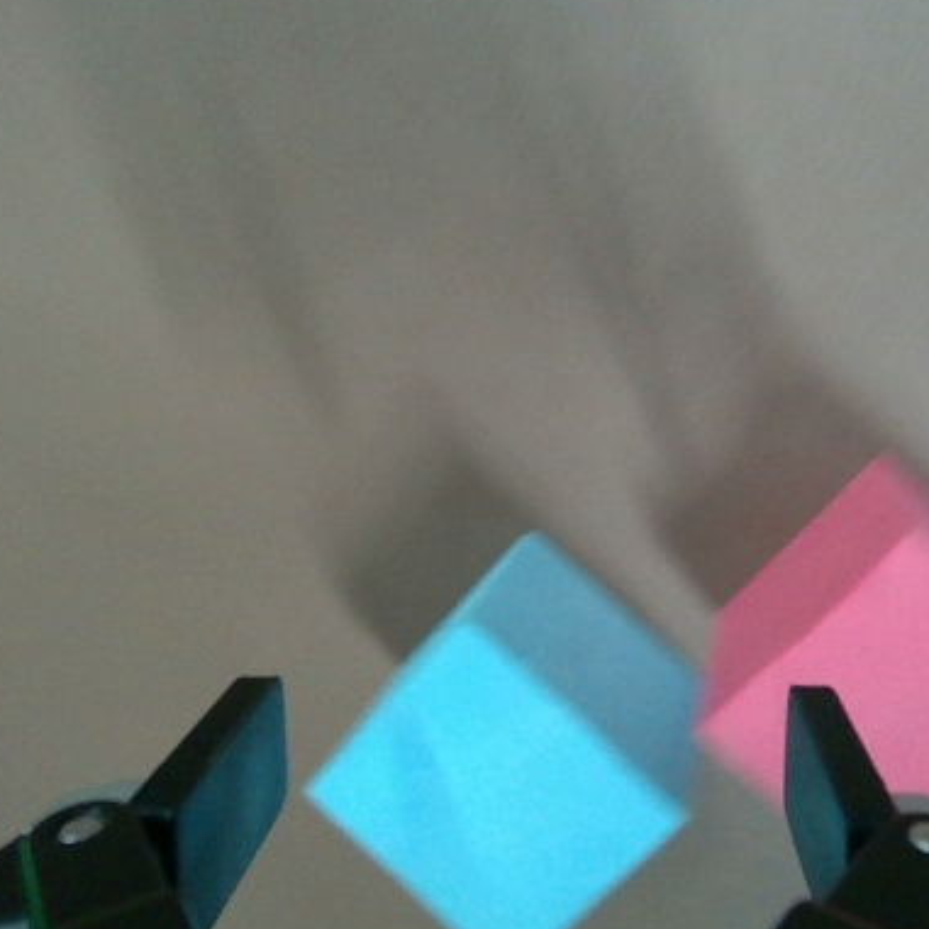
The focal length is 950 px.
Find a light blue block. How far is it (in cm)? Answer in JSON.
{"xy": [510, 744], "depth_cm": 19.5}
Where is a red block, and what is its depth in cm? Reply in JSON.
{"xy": [927, 647], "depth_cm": 17.4}
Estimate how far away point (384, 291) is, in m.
0.244
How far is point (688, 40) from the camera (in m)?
0.221
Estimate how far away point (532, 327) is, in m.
0.239
